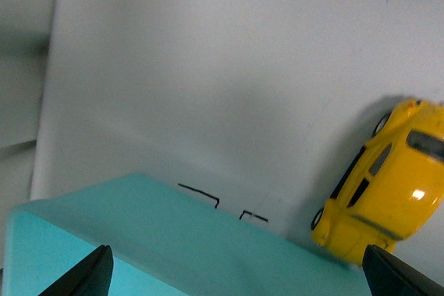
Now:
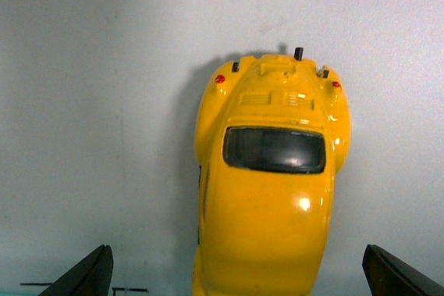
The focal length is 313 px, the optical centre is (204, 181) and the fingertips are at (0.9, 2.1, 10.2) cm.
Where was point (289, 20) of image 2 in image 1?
out of view
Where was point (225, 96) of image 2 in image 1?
[410, 115]
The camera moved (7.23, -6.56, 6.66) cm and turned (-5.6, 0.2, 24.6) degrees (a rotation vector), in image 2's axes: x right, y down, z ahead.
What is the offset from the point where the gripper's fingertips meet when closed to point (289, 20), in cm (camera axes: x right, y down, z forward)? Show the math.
Match in image 1: out of view, so can't triangulate
Depth by eye: about 9.5 cm
Right of the camera = (x - centre x) * depth / focal length = (289 - 204) * 9.5 / 313 = 2.6 cm
Down from the camera = (y - centre y) * depth / focal length = (20 - 181) * 9.5 / 313 = -4.9 cm
Offset = (right, down, depth) - fingertips = (2.6, -4.9, 9.5) - (0.9, 2.1, 10.2) = (1.7, -7.0, -0.7) cm
Between the fingers? no
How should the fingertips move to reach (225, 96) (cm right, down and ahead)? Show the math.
Match in image 1: (410, 115)
Lens distortion: small
Corrected for the turn = (410, 115) rotated by (5.6, -0.2, -24.6) degrees = (362, 0)
Disparity in x = 362 - 225 = 137 px
Pixels from centre = 362 - 204 = 158 px
Depth = (focal length * move right - pixels from centre * move ahead) / disparity = (313 * 7.23 - 158 * 6.66) / 137 = (2262.99 - 1052.28) / 137 = 1210.71 / 137 = 8.8 cm
Right of the camera = (x - centre x) * depth / focal length = (225 - 204) * 8.8 / 313 = 0.6 cm
Down from the camera = (y - centre y) * depth / focal length = (96 - 181) * 8.8 / 313 = -2.4 cm
Offset = (right, down, depth) - fingertips = (0.6, -2.4, 8.8) - (0.9, 2.1, 10.2) = (-0.3, -4.5, -1.4) cm
Between the fingers? no
